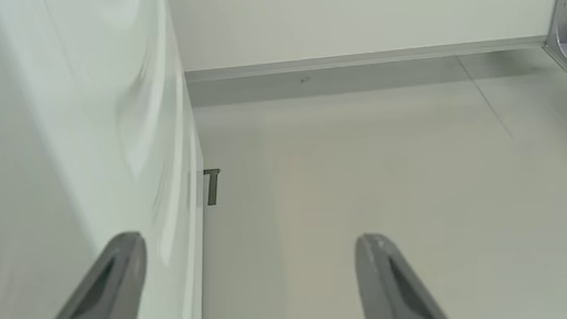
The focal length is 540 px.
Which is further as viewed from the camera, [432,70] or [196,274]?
[432,70]

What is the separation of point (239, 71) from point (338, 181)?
0.244 metres

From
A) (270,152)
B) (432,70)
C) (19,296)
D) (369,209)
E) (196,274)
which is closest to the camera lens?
(19,296)

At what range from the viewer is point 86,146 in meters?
0.267

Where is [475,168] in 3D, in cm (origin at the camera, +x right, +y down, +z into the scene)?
(25.1, 1.3, 74.6)

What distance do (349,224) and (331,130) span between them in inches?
8.27

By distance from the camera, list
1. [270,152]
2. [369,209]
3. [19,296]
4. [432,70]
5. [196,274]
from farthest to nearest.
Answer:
1. [432,70]
2. [270,152]
3. [369,209]
4. [196,274]
5. [19,296]

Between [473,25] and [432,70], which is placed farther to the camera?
[432,70]

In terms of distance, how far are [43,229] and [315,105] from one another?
26.89 inches

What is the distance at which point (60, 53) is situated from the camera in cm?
25.2

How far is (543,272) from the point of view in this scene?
1.944 feet

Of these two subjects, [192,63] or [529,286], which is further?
[192,63]

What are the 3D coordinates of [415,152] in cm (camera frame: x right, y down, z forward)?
(18.0, -0.8, 78.0)

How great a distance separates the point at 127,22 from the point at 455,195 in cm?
46.6

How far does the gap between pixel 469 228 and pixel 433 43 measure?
31.5cm

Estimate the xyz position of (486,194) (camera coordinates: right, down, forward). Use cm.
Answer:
(25.1, 4.5, 70.0)

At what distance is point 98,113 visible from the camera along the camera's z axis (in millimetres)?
297

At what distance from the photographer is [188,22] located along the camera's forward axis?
798mm

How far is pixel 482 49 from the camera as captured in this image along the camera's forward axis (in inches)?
33.87

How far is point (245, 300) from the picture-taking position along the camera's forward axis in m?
0.582

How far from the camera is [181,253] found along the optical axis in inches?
19.91

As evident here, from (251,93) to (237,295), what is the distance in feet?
1.454

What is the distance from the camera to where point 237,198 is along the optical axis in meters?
0.725
